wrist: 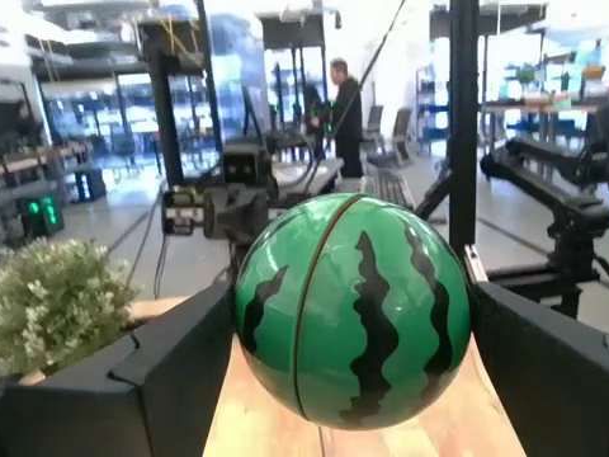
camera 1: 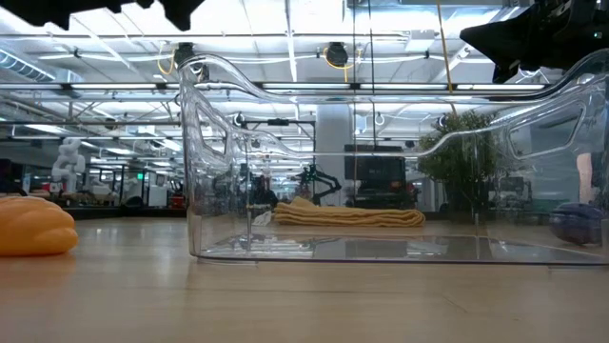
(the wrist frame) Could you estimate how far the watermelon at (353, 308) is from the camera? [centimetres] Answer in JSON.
{"result_cm": 9}

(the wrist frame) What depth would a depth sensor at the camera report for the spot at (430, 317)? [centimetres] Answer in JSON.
{"result_cm": 9}

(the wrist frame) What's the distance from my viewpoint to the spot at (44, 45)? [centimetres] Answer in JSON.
{"result_cm": 424}

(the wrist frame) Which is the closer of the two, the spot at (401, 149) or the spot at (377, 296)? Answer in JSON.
{"result": "spot at (377, 296)"}

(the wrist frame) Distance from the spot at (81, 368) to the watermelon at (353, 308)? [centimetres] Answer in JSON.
{"result_cm": 5}

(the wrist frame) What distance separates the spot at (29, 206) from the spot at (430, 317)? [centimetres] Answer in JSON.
{"result_cm": 466}

